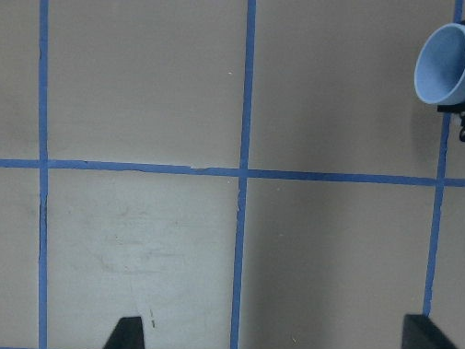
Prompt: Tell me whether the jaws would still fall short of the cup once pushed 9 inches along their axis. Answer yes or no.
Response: yes

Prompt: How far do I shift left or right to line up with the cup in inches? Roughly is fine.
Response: right: 7

